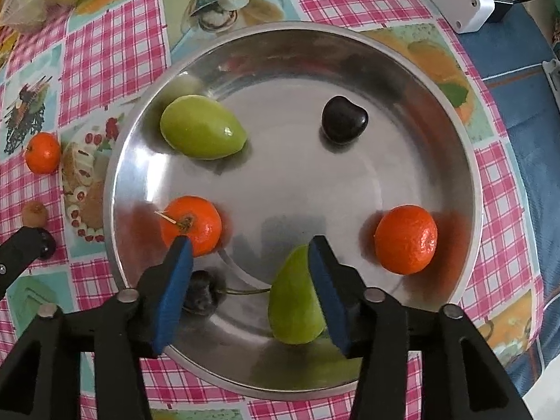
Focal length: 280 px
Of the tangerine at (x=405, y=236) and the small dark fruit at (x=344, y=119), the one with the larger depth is the small dark fruit.
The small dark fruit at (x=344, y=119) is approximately 2.8cm in width.
